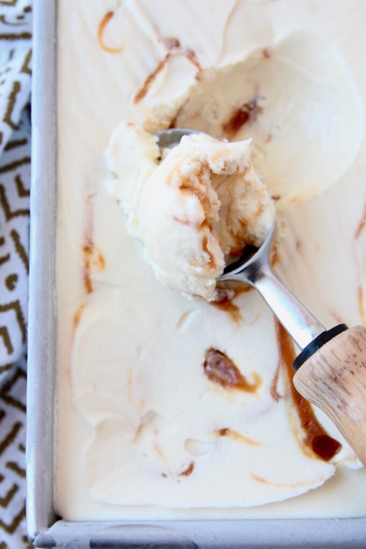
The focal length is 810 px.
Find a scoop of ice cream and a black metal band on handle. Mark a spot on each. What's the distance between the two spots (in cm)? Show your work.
Scoop of ice cream: pixel (190, 203), depth ≈ 33.3 cm
Black metal band on handle: pixel (317, 345), depth ≈ 32.4 cm
Gap across the image ≈ 7.7 cm
Depth gap = 33.3 - 32.4 = 0.9 cm
Total distance = √(gap across the image² + depth gap²) = √(7.7² + 0.9²) = 7.8 cm
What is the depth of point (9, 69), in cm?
45.3
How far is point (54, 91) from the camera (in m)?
0.388
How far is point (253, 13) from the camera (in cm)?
39.2
